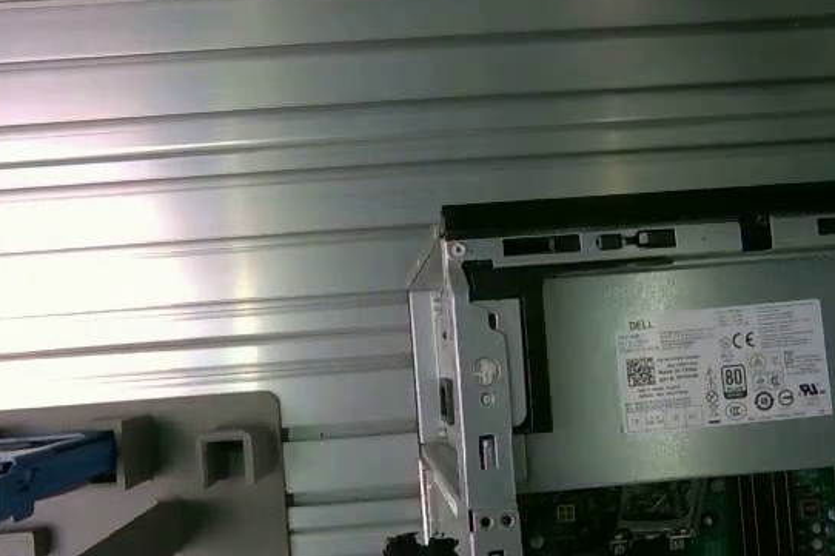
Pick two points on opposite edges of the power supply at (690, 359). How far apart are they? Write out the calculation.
Real size ≈ 7.8 cm
Edges: (682, 259), (700, 476)
Apparent size = √((700 − 682)² + (476 − 259)²) = 218 px
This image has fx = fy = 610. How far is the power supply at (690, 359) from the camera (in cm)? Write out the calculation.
Depth = focal length × real size / apparent size = 610 × 7.8 / 218 = 21.8 cm
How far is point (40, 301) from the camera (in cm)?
37.4
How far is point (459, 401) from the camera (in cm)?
20.3
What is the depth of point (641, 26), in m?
0.386
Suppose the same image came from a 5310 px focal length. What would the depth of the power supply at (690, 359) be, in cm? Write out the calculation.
Depth = focal length × real size / apparent size = 5310 × 7.8 / 218 = 190.0 cm
